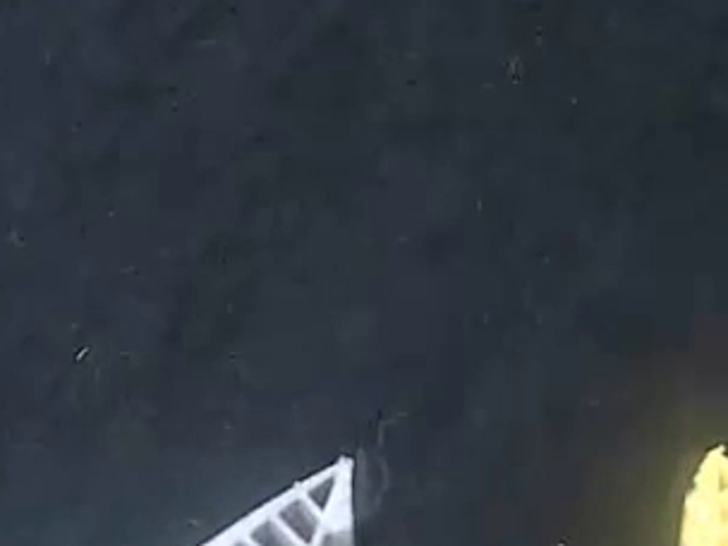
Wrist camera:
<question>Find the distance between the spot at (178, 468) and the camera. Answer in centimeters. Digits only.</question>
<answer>20.9</answer>
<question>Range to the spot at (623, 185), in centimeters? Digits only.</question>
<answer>22.9</answer>
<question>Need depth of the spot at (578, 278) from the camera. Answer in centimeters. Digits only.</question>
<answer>22.2</answer>
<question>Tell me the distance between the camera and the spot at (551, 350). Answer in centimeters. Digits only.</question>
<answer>21.7</answer>
